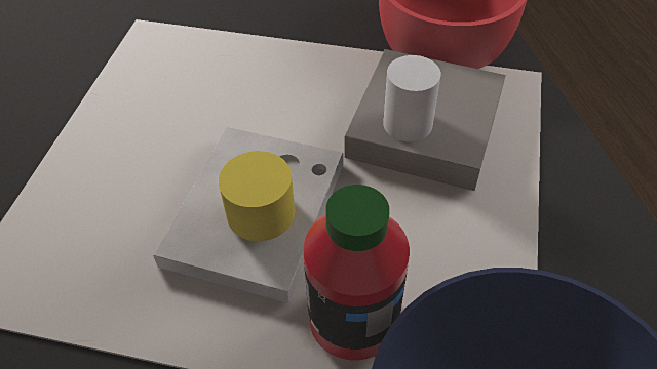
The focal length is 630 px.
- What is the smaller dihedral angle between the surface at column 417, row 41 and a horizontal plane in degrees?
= 85
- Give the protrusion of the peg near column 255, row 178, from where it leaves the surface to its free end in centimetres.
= 3.6
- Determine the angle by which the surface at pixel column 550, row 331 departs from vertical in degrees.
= 43
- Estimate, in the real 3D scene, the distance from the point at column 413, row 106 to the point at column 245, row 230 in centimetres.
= 13.5
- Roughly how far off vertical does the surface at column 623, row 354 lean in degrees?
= 30
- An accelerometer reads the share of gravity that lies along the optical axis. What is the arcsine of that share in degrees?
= 51
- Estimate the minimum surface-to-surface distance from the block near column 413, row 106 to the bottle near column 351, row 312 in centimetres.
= 9.3
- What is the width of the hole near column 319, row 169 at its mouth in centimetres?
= 1.1
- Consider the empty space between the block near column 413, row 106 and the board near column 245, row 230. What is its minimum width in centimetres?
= 0.7
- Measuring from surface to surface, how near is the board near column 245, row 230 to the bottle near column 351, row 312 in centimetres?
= 1.3
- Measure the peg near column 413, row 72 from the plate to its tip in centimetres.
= 4.8
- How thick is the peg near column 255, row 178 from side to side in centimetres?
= 4.5
